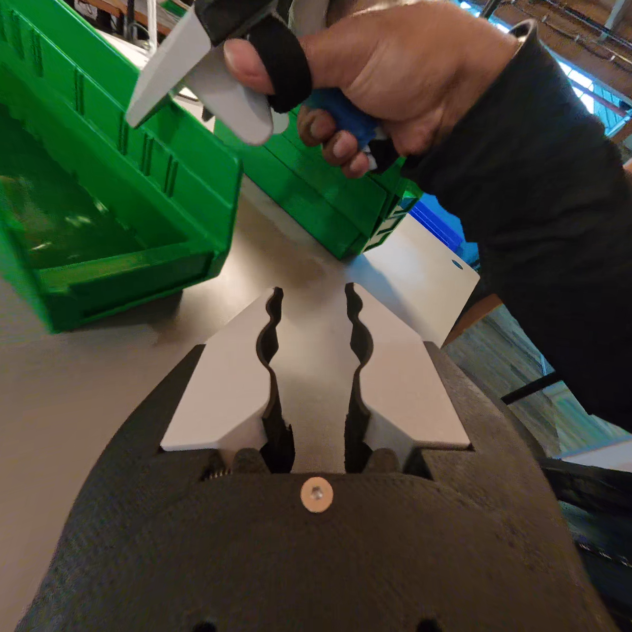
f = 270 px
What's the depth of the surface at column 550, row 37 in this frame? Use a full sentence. The range from the camera to the surface at column 550, row 37 is 4.148 m.
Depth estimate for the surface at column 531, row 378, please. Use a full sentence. The surface at column 531, row 378 lies at roughly 2.767 m from the camera.
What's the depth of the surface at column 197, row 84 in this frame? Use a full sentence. The depth of the surface at column 197, row 84 is 0.141 m.
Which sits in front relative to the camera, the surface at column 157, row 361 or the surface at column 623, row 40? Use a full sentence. Between the surface at column 157, row 361 and the surface at column 623, row 40, the one that comes first in depth is the surface at column 157, row 361.
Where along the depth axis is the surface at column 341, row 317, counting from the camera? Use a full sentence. Along the camera's viewing axis, the surface at column 341, row 317 is 0.277 m out.
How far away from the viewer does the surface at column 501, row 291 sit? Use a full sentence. The picture puts the surface at column 501, row 291 at a depth of 0.233 m.
